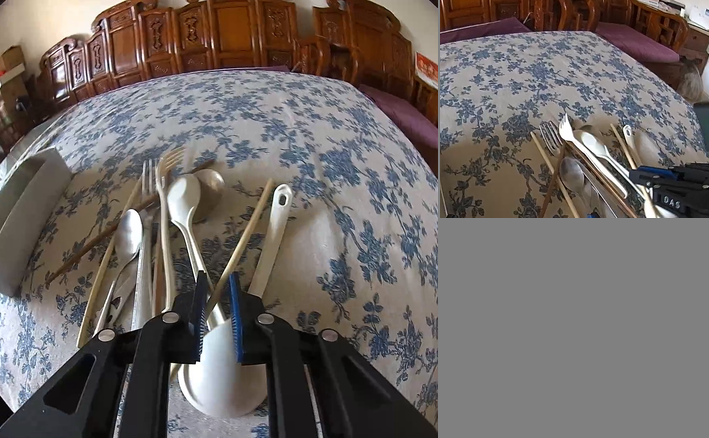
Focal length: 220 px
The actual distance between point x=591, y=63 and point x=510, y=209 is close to 441 mm.
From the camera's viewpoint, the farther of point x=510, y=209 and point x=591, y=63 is point x=591, y=63.
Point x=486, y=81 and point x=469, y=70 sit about 74 mm from each other.
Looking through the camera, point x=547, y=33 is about 738 mm away.
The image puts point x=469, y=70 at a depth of 461 mm.
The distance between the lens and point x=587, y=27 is 929 mm.
